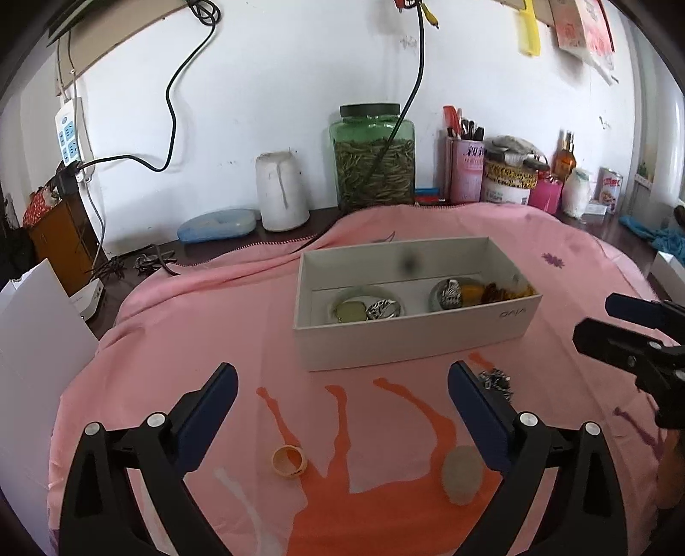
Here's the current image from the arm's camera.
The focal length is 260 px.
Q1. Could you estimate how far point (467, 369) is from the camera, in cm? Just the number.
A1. 9.6

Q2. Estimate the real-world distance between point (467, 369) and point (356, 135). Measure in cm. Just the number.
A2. 31.9

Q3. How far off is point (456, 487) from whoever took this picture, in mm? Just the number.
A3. 109

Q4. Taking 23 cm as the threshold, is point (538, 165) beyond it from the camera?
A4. yes

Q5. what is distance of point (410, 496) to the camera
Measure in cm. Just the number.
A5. 11.1

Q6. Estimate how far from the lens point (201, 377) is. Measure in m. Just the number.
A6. 0.185

